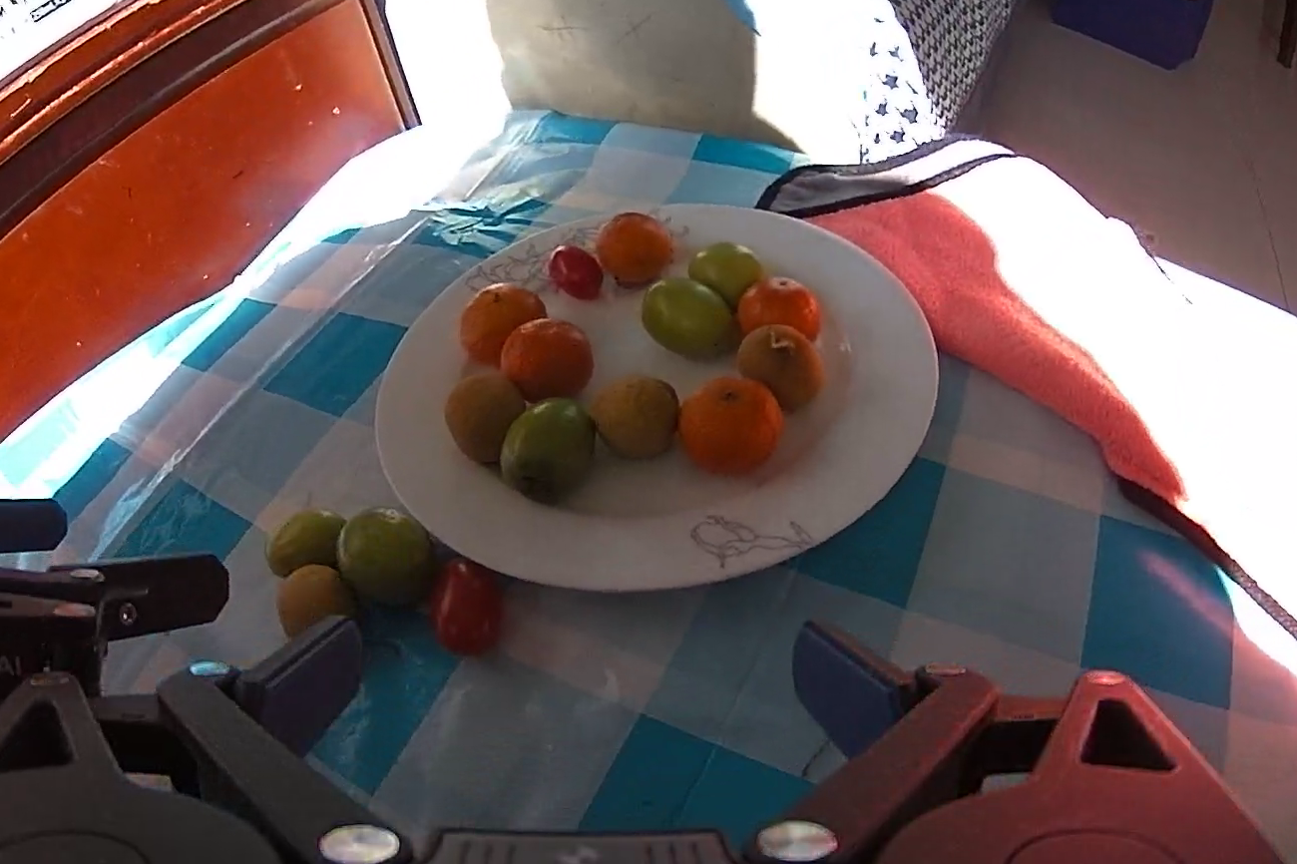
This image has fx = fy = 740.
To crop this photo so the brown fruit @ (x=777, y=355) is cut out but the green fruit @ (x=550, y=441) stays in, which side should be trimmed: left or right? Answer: right
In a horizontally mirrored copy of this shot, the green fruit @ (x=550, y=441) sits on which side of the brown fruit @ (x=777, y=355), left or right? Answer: right
